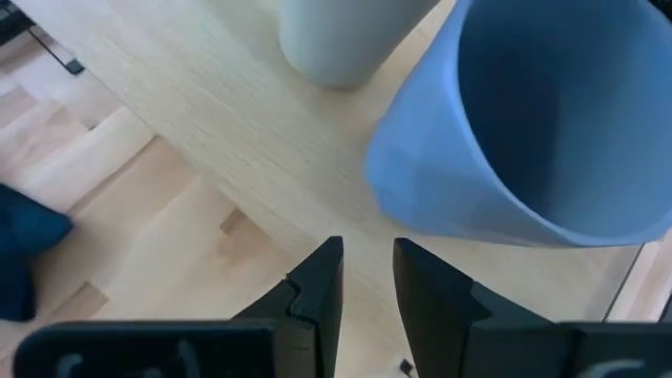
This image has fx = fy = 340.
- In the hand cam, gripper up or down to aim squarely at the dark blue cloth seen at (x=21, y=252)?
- down
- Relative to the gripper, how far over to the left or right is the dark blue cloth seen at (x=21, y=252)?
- left: 23.6 centimeters
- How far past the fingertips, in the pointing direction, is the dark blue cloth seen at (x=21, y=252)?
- 11.3 centimeters
